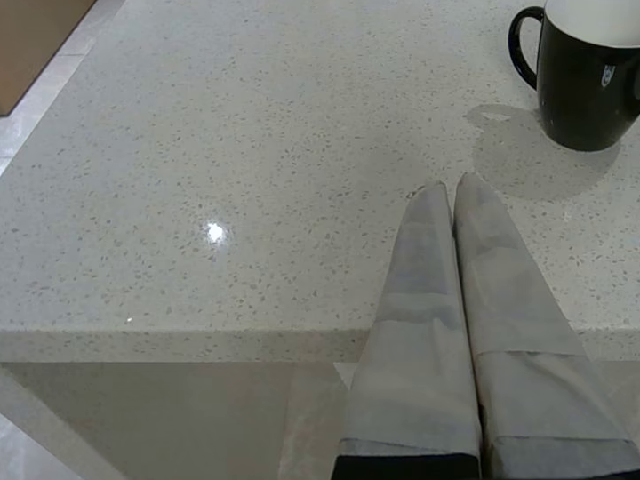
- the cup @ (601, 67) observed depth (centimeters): 35
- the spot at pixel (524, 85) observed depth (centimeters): 49
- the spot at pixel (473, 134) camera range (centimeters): 45
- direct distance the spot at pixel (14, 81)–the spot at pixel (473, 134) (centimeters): 205
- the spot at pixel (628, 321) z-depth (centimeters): 32
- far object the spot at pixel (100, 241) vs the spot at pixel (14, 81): spot at pixel (14, 81)
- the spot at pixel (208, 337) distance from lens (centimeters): 36
